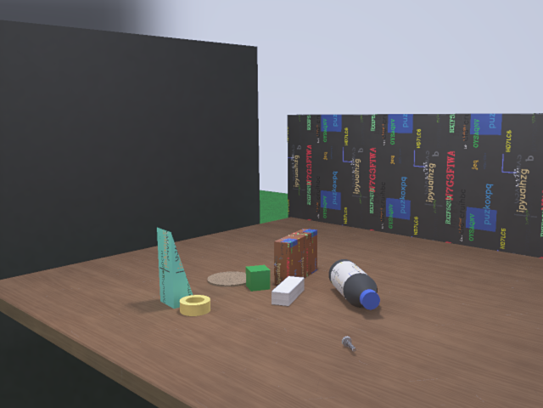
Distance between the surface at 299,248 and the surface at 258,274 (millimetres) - 104 mm
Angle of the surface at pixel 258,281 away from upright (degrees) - 0°
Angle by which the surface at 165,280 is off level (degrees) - 90°
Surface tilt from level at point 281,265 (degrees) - 90°
